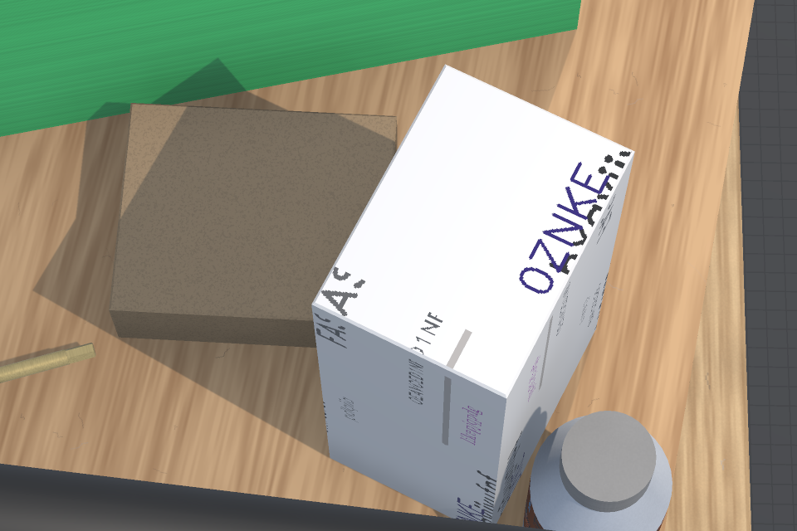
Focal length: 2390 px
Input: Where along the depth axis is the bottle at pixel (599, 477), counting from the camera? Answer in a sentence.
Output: The camera sees the bottle at pixel (599, 477) at a depth of 75.5 cm.
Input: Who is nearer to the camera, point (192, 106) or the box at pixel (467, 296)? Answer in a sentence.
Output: Looking at point (192, 106) and the box at pixel (467, 296), the camera sits closer to the box at pixel (467, 296).
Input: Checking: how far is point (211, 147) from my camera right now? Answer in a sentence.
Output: Point (211, 147) lies at roughly 87.0 cm from the camera.
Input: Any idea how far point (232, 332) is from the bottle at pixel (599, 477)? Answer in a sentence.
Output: From point (232, 332) to the bottle at pixel (599, 477) it is 17.1 cm.
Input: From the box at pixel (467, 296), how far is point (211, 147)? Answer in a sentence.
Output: The vector from the box at pixel (467, 296) to point (211, 147) has a length of 19.4 cm.
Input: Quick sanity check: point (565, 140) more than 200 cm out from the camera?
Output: no
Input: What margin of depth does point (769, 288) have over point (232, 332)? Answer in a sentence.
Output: The camera's distance to point (769, 288) is greater than its distance to point (232, 332) by 88.9 cm.
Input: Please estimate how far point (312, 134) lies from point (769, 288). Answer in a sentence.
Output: In the real scene, point (312, 134) and point (769, 288) are separated by 93.5 cm, point to point.
